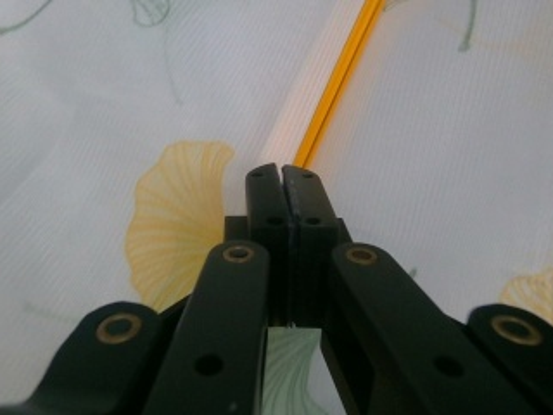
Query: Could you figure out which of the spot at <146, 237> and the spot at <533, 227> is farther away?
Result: the spot at <533, 227>
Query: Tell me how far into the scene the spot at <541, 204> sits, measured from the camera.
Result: 137mm
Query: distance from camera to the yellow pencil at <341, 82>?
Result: 133mm
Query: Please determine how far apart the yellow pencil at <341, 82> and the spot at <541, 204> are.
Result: 83mm
